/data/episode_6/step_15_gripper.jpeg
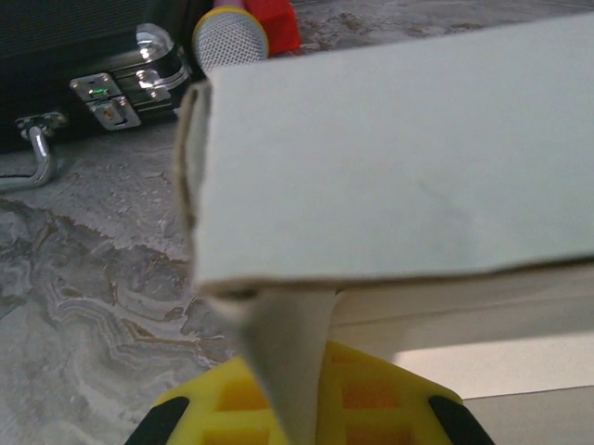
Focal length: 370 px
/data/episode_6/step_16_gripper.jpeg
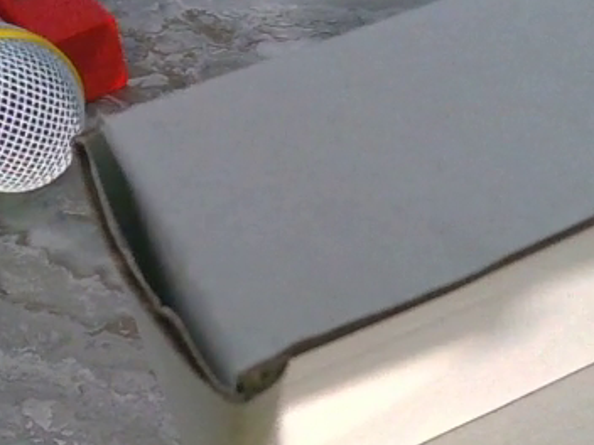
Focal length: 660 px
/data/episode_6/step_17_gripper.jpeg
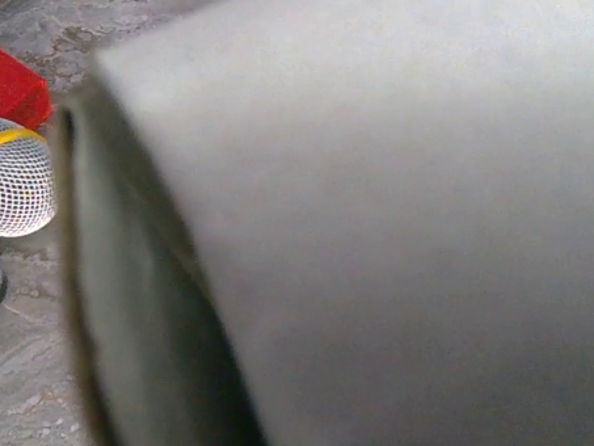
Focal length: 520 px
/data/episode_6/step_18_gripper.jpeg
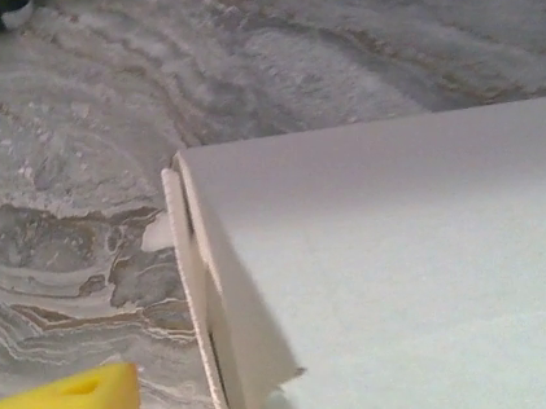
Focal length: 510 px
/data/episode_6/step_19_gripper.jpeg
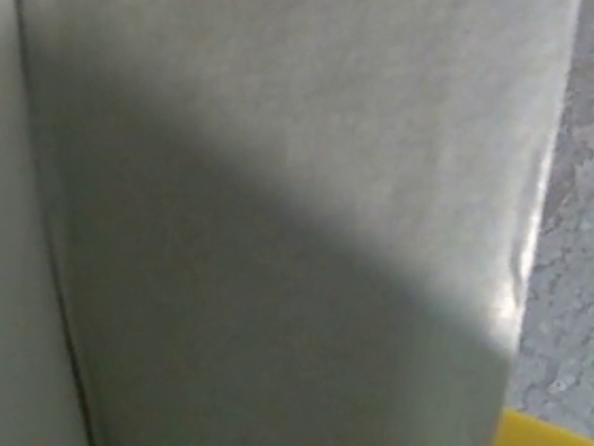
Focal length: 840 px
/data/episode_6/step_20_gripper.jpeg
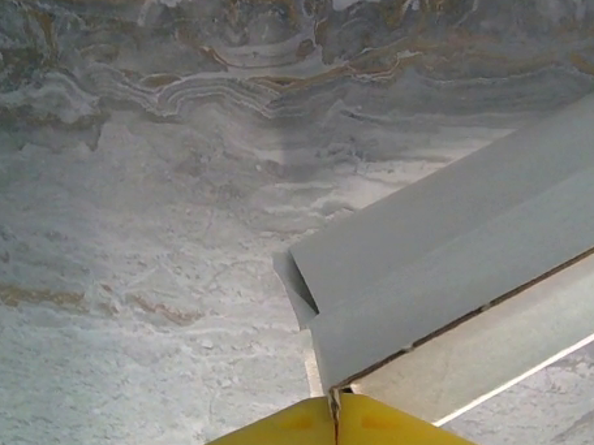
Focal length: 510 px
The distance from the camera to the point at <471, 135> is 236 mm.
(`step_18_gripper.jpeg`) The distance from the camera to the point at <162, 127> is 221 mm.
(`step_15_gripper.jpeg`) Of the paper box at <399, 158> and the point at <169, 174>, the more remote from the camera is the point at <169, 174>.
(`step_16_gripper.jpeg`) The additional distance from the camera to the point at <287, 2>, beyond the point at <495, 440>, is 140 mm.
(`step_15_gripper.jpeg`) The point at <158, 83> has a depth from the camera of 227 mm.
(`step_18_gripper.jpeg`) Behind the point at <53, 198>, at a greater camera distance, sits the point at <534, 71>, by 81 mm.
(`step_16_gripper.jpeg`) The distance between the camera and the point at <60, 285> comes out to 198 mm.
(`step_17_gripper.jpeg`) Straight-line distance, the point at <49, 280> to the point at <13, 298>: 18 mm.
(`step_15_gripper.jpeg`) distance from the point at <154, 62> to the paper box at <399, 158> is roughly 217 mm
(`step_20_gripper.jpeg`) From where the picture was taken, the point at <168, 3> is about 227 mm away.
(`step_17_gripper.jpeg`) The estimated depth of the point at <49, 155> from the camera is 241 mm.
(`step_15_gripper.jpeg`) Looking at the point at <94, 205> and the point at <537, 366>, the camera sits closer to the point at <537, 366>.
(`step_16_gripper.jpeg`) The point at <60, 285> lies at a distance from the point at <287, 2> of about 169 mm.
